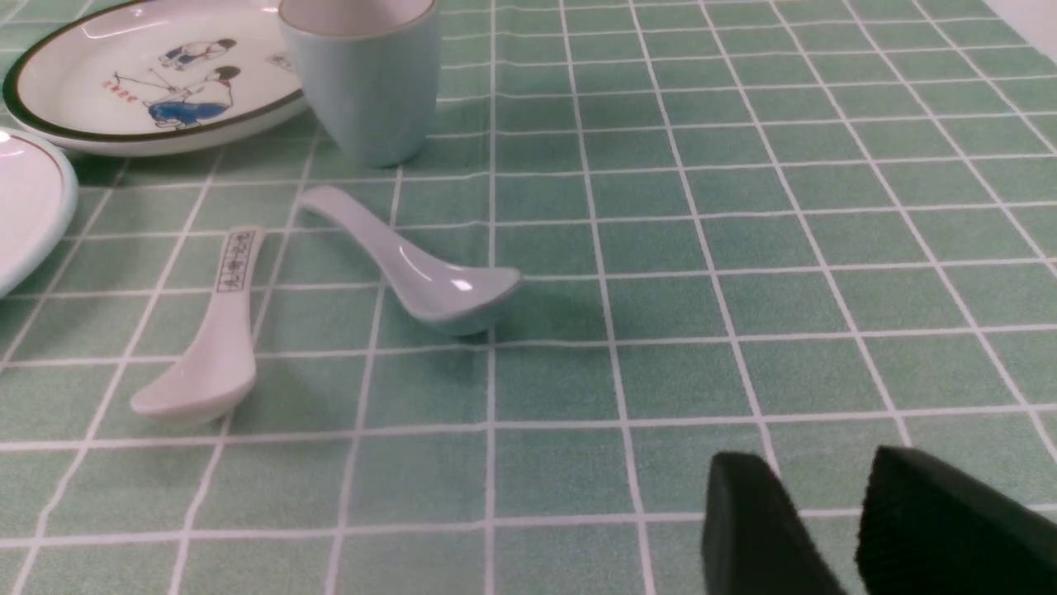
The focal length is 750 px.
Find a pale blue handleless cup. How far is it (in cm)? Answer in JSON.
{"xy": [361, 42], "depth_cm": 33.0}
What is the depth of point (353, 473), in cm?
26.0
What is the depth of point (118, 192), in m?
0.381
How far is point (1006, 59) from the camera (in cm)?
46.7
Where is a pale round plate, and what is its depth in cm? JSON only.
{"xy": [159, 79], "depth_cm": 45.0}
